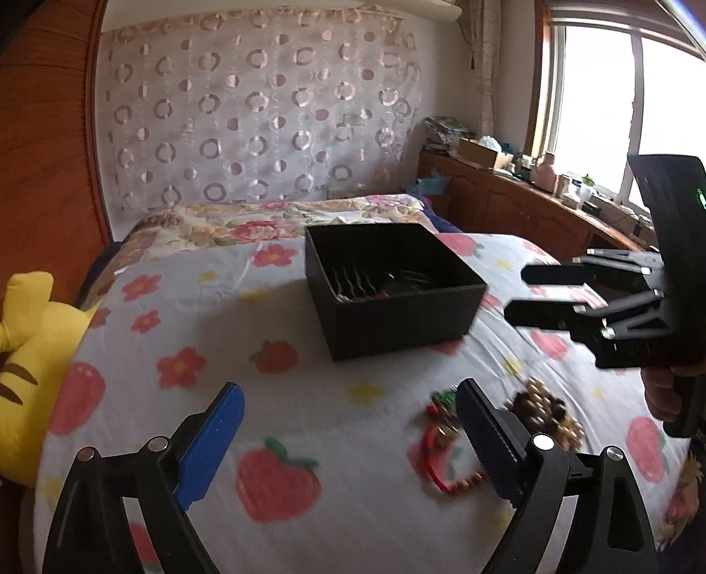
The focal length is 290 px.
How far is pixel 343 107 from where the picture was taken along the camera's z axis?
5.789 ft

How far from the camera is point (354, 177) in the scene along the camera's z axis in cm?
208.5

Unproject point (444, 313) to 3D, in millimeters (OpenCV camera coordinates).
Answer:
(71, 20, 213)

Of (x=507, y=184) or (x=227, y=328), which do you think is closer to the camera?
(x=227, y=328)

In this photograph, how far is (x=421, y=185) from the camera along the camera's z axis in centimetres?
180.9

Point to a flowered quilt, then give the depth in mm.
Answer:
(276, 216), 1203 mm

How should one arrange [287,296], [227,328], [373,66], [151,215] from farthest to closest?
[373,66] > [151,215] > [287,296] > [227,328]

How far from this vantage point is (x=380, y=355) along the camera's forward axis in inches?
8.68

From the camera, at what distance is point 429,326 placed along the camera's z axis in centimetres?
21.8

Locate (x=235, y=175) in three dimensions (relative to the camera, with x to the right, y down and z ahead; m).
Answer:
(-0.812, -0.792, 1.789)

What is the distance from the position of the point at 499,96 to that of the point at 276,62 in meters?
1.629

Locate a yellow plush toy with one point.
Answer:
(19,361)

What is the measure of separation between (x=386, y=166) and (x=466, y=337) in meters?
2.099

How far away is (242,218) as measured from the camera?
3.821 ft

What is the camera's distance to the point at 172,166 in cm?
156.6

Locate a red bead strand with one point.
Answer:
(445, 455)

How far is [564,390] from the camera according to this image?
0.630 feet

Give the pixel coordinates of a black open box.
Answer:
(398, 287)

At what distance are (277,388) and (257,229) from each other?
989mm

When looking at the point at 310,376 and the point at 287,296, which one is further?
the point at 287,296

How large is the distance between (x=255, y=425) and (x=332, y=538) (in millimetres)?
85
